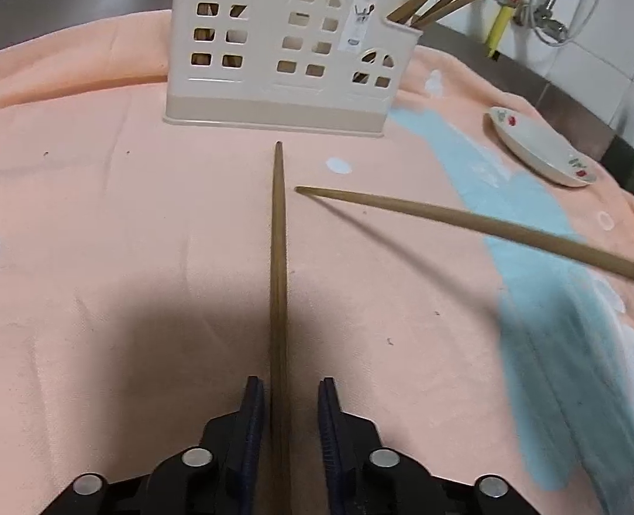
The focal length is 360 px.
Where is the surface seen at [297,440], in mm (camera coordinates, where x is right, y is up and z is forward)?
(-6, -63, 113)

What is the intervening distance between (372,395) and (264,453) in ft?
0.16

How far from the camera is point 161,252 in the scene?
0.15 m

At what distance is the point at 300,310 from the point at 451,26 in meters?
0.49

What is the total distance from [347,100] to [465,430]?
249 mm

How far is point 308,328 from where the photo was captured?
14.8cm

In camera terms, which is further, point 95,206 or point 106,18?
point 106,18

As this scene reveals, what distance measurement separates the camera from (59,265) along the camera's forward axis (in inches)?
5.28

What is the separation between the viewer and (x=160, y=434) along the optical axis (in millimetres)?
101

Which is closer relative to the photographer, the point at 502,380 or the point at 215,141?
the point at 502,380

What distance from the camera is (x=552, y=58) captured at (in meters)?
0.51

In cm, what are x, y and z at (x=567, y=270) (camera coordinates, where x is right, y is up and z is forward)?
(21.2, -0.4, 25.1)

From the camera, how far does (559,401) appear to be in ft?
0.51

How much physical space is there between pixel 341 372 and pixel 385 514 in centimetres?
7.8

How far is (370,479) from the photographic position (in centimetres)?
7.0

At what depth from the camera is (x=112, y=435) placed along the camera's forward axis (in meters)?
0.10

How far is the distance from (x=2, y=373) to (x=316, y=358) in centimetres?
12.8

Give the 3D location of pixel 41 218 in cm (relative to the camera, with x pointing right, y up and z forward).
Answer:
(-14.4, 2.5, 14.9)

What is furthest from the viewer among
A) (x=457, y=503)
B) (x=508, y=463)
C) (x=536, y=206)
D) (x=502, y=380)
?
(x=536, y=206)

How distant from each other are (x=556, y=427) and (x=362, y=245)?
5.82 inches

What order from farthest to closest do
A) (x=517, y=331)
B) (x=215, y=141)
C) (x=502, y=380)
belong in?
(x=215, y=141)
(x=517, y=331)
(x=502, y=380)

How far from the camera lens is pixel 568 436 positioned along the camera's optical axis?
0.461ft

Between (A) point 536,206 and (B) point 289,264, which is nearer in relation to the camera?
(B) point 289,264
